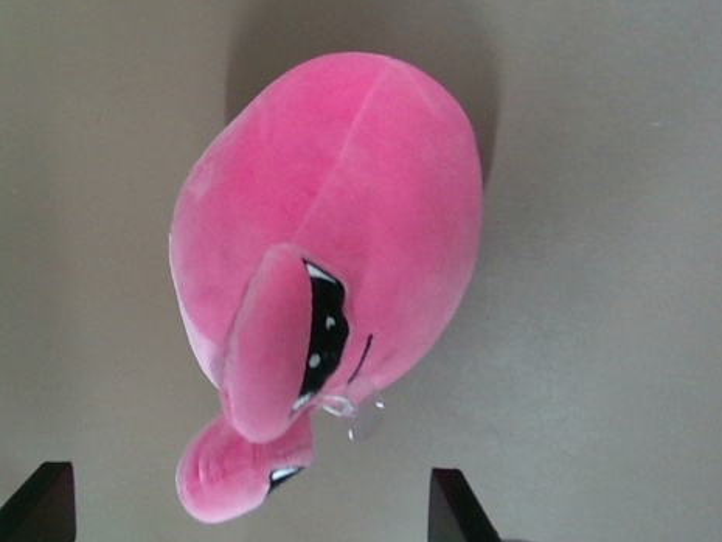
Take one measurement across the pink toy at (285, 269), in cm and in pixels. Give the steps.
True span: about 13.4 cm
Endpoints: (190, 174), (395, 380)
Span in pixels = sqrt((395 - 190)^2 + (380 - 174)^2) = 291 px
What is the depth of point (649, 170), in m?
0.28
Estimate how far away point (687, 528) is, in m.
0.35
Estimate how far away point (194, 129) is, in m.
0.38
